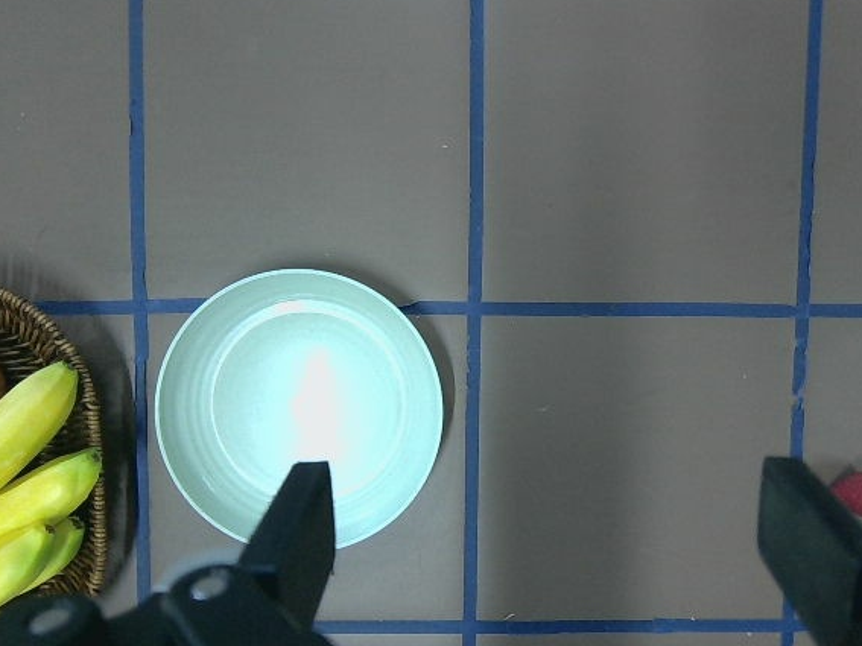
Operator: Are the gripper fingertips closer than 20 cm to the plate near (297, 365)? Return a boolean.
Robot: false
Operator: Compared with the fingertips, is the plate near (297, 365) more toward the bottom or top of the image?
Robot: top
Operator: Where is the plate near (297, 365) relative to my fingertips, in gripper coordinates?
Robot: left 16.0 cm, down 7.7 cm and forward 33.5 cm
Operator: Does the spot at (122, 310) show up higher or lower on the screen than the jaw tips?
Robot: higher
